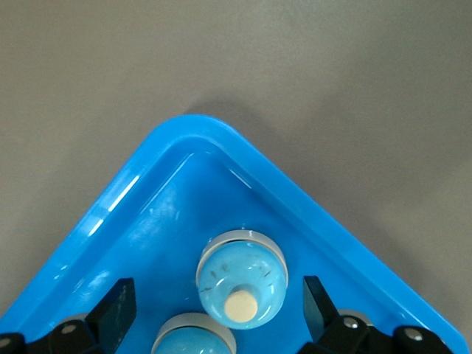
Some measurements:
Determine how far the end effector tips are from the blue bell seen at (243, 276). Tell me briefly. Around 0.6 inches, I'd say.
